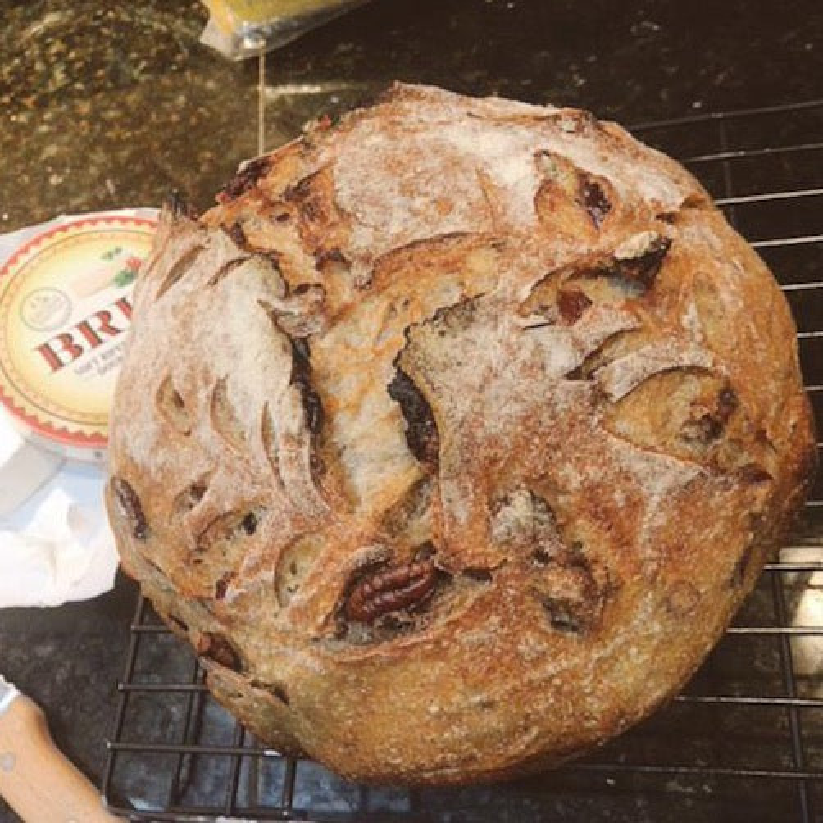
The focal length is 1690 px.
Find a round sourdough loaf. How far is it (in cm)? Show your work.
Location: (453, 435)
Edges: (177, 632), (733, 233)
Span in pixels = √((733 − 177)² + (632 − 233)²) = 684 px
Actual span ≈ 24.0 cm
Distance = focal length × actual span ÷ span in pixels = 1690 × 24.0 ÷ 684 = 59.3 cm
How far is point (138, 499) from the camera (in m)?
0.62
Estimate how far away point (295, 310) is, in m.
0.61
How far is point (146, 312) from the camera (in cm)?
65.0
